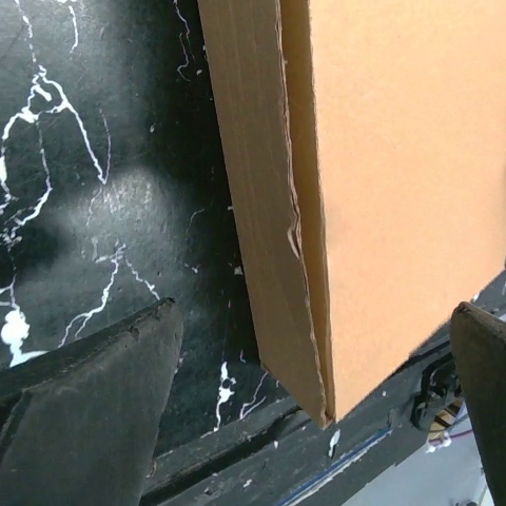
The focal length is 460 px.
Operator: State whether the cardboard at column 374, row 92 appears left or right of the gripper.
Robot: right
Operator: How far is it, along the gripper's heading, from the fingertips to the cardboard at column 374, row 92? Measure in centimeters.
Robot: 6.7 cm
